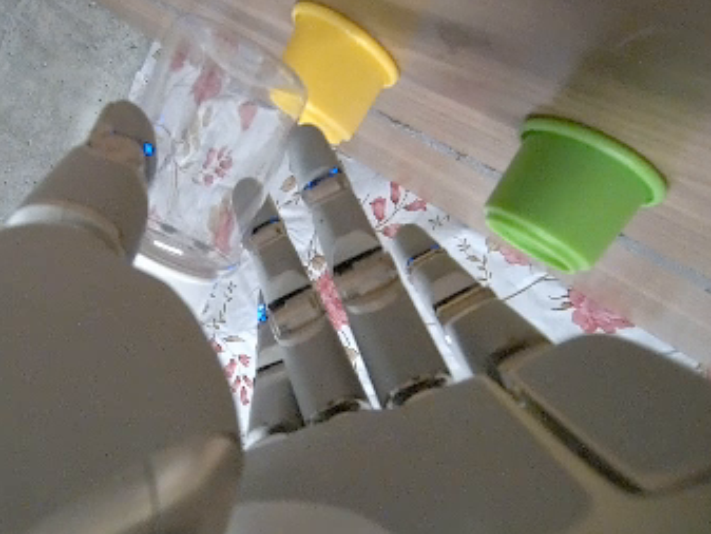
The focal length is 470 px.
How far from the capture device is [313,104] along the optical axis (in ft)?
0.660

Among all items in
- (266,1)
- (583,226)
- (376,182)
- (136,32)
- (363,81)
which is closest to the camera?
(583,226)

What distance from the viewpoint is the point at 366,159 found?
53.1 cm

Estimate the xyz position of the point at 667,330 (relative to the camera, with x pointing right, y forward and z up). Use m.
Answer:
(0.225, 0.406, -0.046)

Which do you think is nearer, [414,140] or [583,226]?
[583,226]

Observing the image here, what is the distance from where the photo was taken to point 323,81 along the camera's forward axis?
201mm

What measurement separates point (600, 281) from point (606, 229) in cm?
23.0

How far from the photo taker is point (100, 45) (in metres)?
0.718

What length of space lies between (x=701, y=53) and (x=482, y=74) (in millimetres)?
72

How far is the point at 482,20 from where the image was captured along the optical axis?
142mm

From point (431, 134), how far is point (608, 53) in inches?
6.26

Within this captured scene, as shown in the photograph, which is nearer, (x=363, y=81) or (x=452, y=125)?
(x=363, y=81)

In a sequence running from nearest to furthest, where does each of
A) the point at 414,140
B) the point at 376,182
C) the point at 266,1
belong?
the point at 266,1 → the point at 414,140 → the point at 376,182

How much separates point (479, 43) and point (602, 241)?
0.073 m

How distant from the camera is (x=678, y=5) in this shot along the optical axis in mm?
102

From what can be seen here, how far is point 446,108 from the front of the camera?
8.91 inches

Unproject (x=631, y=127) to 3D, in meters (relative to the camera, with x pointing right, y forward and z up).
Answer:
(0.073, 0.152, 0.034)

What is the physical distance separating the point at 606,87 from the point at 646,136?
0.021 m

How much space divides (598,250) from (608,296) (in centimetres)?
27.3

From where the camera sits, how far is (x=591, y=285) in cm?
42.6

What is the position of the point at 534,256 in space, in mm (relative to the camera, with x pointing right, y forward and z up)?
(64, 196, 3)

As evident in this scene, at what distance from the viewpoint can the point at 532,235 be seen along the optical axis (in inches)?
7.04
